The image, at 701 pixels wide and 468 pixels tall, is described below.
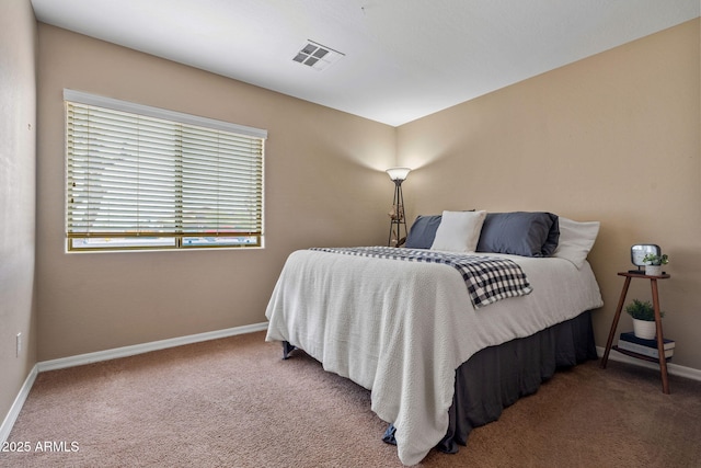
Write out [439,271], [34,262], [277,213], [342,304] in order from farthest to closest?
1. [277,213]
2. [34,262]
3. [342,304]
4. [439,271]

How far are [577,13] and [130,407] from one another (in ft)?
11.9

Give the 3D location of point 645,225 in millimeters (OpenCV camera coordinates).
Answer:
(2141, -64, 2393)

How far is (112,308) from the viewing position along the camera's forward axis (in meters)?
2.54

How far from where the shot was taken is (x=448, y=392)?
137cm

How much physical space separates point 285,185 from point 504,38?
89.8 inches

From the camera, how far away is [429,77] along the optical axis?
3.04 metres

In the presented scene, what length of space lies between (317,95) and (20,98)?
2.32 m

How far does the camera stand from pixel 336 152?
3.86 meters

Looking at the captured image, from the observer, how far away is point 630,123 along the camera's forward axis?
246cm

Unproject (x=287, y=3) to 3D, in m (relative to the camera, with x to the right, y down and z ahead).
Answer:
(-0.40, -1.45, 2.08)

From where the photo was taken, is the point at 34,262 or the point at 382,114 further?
the point at 382,114

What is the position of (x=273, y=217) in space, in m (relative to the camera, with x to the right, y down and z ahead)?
(-0.79, -0.17, 3.38)

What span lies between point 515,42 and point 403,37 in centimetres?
84

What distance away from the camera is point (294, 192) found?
3.51 m

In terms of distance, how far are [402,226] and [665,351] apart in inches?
109

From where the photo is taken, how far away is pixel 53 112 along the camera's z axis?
2324 mm

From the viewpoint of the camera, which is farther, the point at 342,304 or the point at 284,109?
the point at 284,109

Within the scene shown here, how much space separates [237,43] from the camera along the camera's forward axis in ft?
8.26

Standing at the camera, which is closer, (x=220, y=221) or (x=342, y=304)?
(x=342, y=304)

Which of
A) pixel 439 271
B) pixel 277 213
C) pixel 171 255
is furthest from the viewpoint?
pixel 277 213

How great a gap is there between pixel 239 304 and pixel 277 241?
0.72 m

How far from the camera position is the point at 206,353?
2.65 meters
